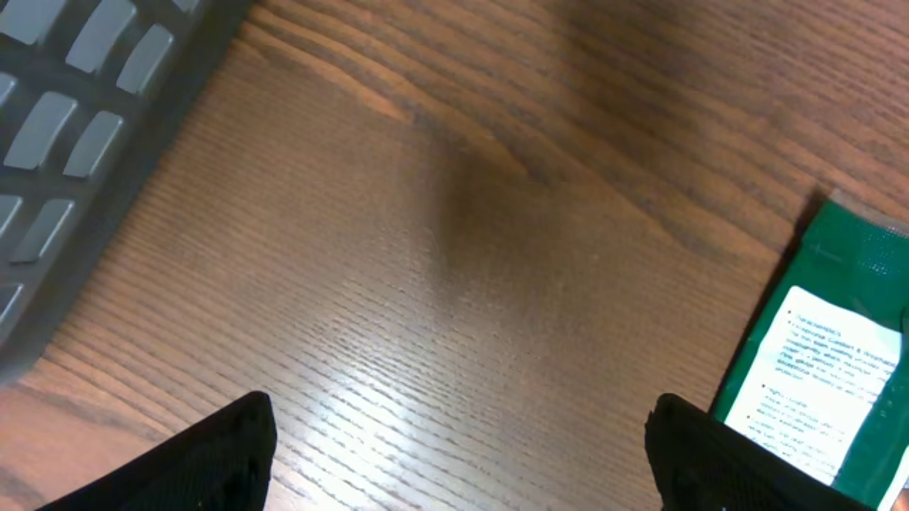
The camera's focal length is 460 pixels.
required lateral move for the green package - Right
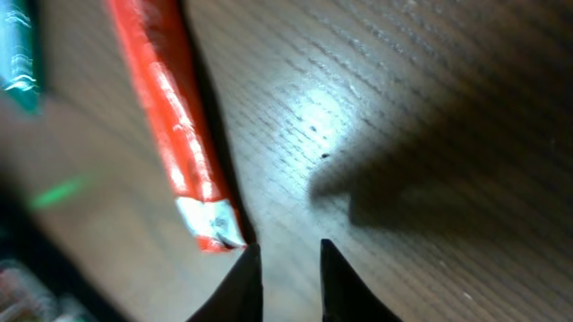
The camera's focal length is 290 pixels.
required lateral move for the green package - Left
